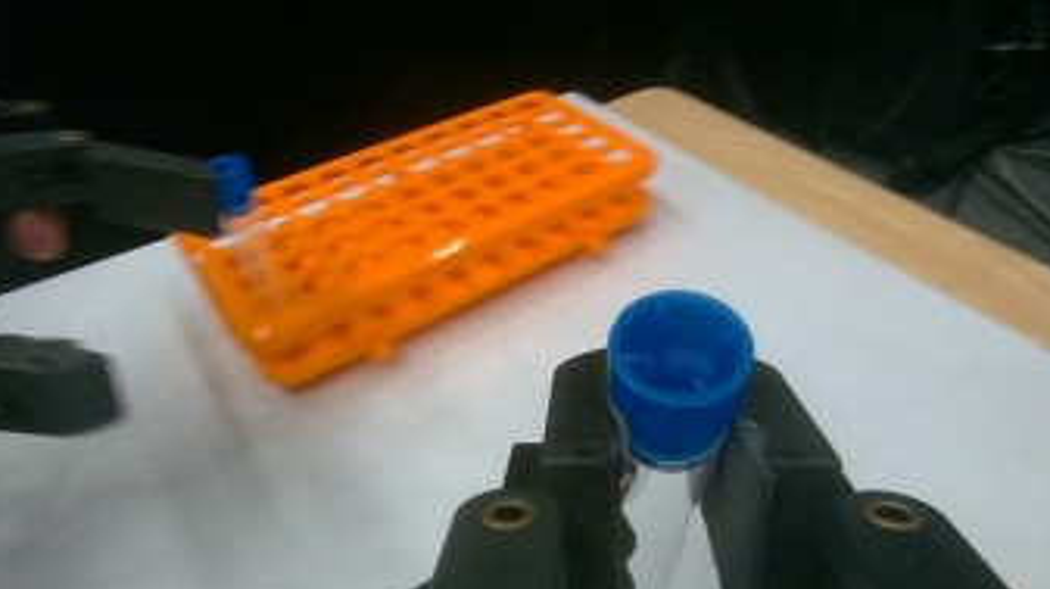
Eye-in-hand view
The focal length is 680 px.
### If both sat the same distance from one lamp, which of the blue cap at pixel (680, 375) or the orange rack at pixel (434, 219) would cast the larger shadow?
the orange rack

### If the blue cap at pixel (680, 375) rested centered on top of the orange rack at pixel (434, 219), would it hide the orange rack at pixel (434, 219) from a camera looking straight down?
no

